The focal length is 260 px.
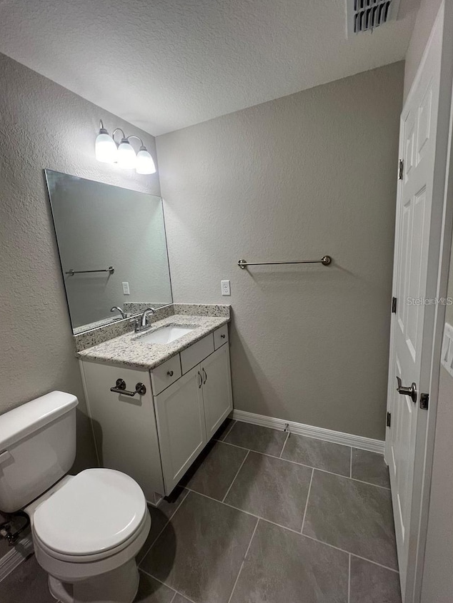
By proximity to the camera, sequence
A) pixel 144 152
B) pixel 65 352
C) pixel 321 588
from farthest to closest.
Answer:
1. pixel 144 152
2. pixel 65 352
3. pixel 321 588

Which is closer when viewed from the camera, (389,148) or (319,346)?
(389,148)

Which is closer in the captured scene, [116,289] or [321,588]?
[321,588]

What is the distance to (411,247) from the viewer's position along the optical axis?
104 cm

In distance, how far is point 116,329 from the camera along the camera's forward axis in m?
1.73

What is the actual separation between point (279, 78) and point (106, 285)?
1.58 metres

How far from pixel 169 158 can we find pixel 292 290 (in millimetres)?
1368

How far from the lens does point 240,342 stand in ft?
6.73

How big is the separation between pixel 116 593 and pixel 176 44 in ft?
7.57

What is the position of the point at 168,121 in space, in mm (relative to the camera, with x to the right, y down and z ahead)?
(-404, -1249, 1819)

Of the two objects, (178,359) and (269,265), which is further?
(269,265)

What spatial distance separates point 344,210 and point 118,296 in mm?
1563

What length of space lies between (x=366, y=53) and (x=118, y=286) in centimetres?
190

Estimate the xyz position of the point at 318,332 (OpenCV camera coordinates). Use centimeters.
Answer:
(62, 21, 179)

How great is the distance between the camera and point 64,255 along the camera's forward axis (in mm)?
1433

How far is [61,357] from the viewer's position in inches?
55.6

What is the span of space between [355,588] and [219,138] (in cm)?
249

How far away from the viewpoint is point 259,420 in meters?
2.11

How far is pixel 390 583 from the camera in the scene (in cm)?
108

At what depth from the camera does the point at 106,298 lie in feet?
5.63

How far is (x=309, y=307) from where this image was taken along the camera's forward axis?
70.4 inches

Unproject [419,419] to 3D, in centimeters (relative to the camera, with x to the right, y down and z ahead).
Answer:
(59, 36, 81)

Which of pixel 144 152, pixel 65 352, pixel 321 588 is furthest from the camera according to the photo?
pixel 144 152
